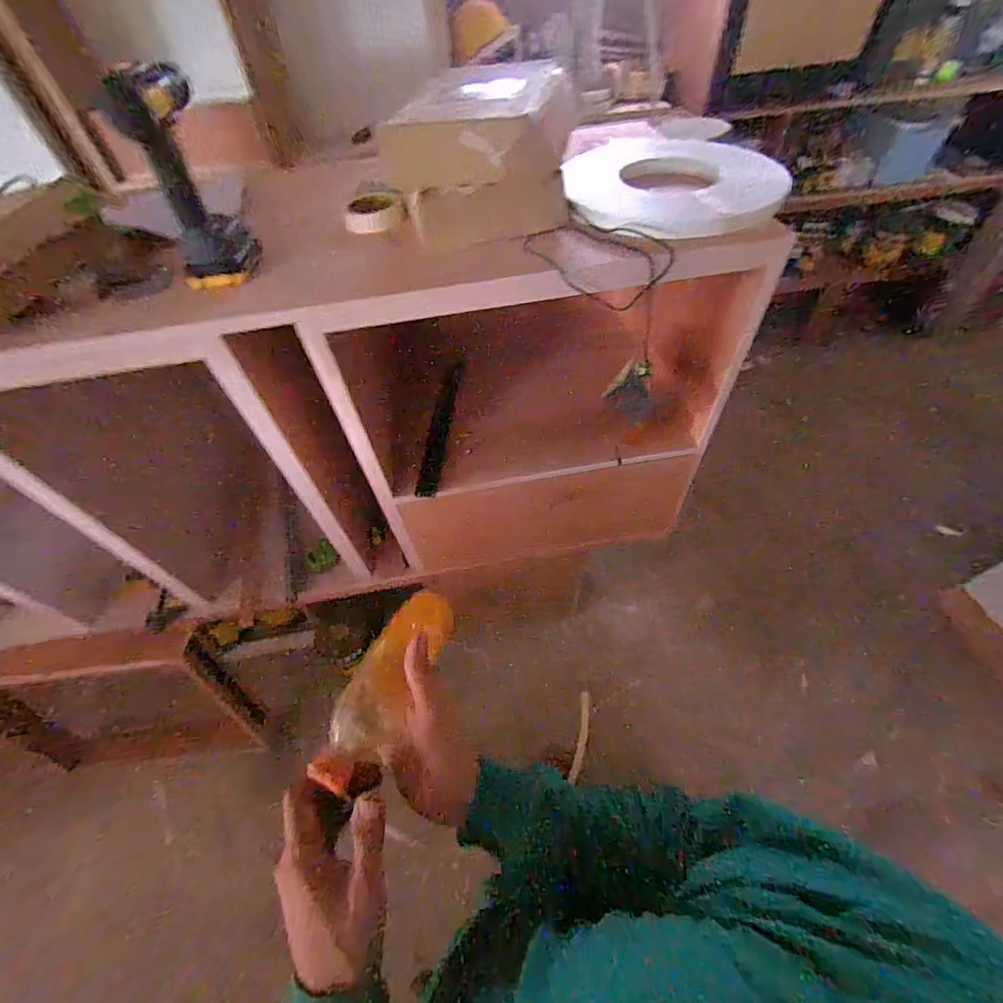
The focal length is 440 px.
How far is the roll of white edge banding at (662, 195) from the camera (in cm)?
70.8
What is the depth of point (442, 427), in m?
0.798
